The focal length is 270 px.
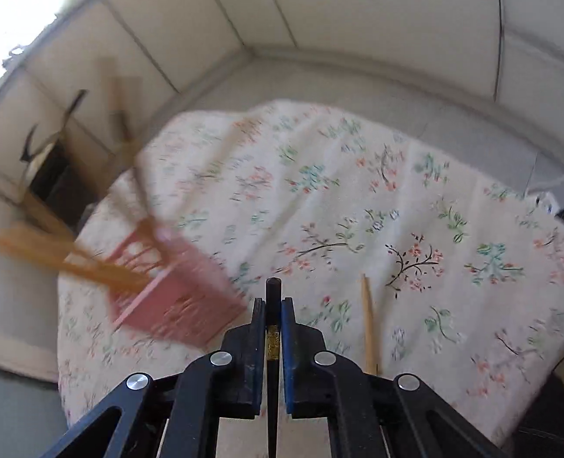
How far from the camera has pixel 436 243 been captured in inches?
7.86

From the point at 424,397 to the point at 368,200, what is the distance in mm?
205

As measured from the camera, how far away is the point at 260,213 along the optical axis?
0.281 meters

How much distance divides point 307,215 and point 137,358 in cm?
24.5

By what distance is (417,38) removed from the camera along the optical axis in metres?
0.491

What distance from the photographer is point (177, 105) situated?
108.3cm

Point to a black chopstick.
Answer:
[273,414]

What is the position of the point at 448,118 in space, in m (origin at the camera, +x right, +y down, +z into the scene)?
(0.448, -0.304, 0.580)

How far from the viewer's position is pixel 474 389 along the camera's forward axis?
13.0 cm

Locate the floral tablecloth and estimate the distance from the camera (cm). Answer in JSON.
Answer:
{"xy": [362, 201], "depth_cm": 24.5}

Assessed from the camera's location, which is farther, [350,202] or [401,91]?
[401,91]

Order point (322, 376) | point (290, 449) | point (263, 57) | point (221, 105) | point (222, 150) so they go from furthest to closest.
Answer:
point (263, 57) > point (221, 105) > point (222, 150) > point (290, 449) > point (322, 376)

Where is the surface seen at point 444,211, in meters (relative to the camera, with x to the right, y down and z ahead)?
(0.144, -0.017, 0.208)

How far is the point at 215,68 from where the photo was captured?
108.8 cm

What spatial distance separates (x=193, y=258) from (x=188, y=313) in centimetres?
4.4

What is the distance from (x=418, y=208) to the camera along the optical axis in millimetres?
219

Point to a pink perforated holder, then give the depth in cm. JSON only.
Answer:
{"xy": [179, 292], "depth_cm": 17.0}

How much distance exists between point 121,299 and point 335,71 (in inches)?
38.58

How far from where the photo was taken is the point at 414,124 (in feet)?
1.992

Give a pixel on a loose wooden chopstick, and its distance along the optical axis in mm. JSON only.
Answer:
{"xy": [369, 322], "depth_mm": 189}

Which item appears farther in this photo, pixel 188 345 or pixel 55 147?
pixel 55 147
